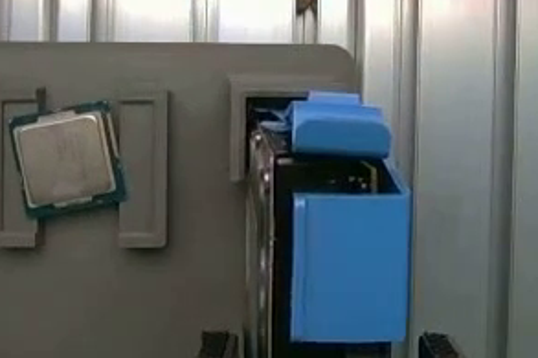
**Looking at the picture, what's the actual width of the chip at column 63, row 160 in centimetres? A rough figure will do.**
4

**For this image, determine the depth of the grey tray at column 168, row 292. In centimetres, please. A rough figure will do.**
28

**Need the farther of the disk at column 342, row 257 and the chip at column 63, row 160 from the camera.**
chip

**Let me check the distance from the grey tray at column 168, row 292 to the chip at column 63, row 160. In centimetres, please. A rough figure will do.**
6

